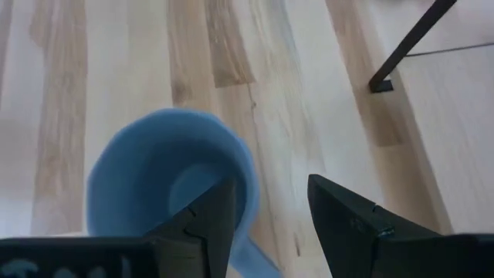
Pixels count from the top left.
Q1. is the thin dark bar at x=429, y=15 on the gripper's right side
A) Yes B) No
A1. A

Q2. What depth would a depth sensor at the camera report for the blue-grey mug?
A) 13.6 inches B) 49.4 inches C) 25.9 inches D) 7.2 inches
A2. D

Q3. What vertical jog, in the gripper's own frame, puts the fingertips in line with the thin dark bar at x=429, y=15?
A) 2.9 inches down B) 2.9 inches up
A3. B

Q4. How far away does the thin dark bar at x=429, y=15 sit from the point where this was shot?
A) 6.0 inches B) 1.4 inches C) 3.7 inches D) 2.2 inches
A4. A

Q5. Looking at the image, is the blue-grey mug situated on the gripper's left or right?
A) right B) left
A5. B

